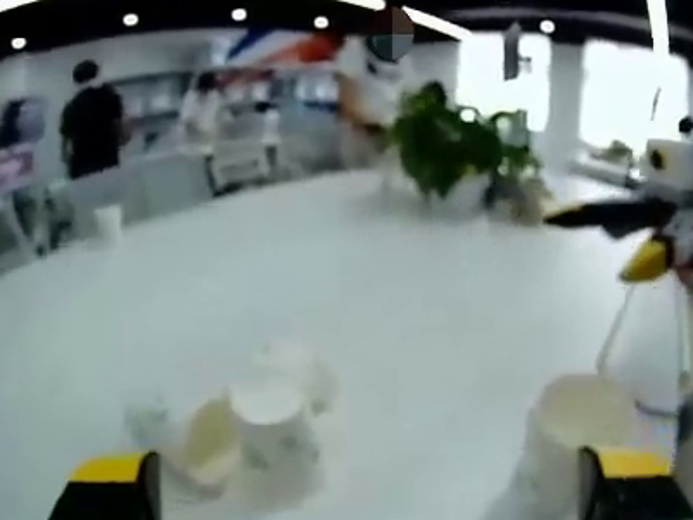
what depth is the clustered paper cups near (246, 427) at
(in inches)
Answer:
The depth is 8.9 in.
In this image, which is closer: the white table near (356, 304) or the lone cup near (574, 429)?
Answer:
Pretty sure it's the lone cup.
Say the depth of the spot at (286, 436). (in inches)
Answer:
Approximately 8.9 in.
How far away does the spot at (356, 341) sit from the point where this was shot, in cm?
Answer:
Approximately 46.4 cm.
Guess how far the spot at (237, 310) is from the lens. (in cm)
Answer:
It's 54.4 cm away.
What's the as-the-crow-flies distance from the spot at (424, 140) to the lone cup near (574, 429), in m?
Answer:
Somewhere around 0.885 m.
